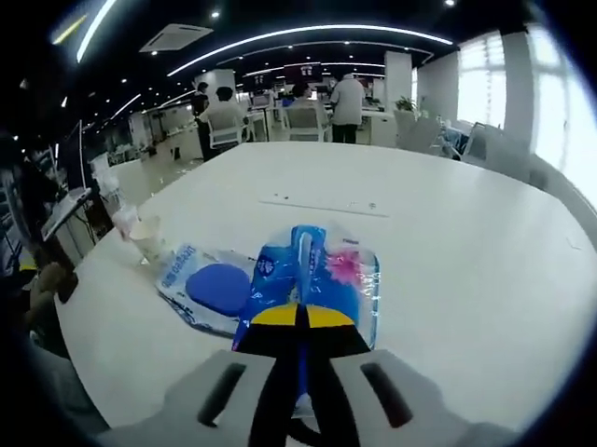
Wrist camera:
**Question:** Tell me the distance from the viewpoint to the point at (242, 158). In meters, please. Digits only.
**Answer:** 0.789

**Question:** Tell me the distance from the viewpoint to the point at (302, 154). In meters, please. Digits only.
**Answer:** 0.766

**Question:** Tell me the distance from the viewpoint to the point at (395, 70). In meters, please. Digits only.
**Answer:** 3.711

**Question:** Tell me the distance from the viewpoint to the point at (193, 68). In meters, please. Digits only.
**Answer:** 3.875

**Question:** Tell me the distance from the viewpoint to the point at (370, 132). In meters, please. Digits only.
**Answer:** 2.686

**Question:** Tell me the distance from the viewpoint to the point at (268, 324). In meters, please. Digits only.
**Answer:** 0.085

